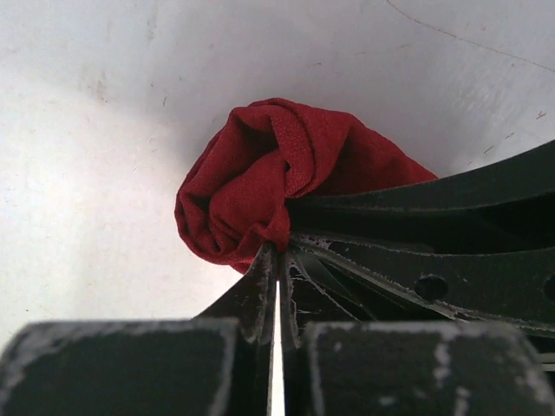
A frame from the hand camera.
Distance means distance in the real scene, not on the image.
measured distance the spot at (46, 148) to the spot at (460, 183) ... 153 millimeters
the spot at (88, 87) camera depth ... 135 millimeters
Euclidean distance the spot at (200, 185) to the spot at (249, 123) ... 30 millimeters
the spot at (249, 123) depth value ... 128 millimeters
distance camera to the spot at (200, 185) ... 138 millimeters
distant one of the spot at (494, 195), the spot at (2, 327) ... the spot at (2, 327)
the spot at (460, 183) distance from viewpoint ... 118 millimeters
